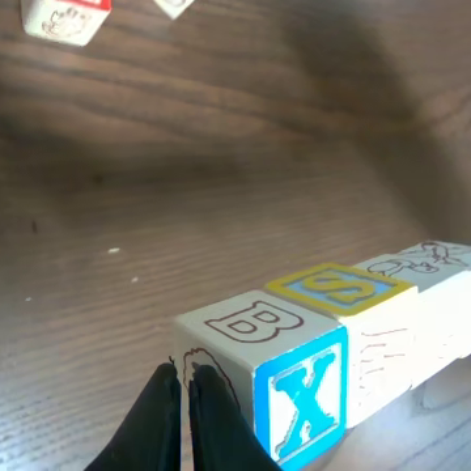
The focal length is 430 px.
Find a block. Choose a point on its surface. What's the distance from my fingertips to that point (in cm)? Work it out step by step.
Where the fingertips would meet: at (183, 386), depth: about 9.5 cm
Block: at (272, 346), depth: about 8.8 cm
Ahead = object depth - fingertip depth = 8.8 - 9.5 = -0.7 cm
Right of the fingertips: about 1.9 cm
Down from the fingertips: about -1.1 cm
Total distance = sqrt(ahead^2 + right^2 + down^2) = sqrt((-0.7)^2 + 1.9^2 + (-1.1)^2) = 2.3 cm
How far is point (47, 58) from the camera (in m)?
0.195
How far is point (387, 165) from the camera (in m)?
0.340
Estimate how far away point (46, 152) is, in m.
0.190
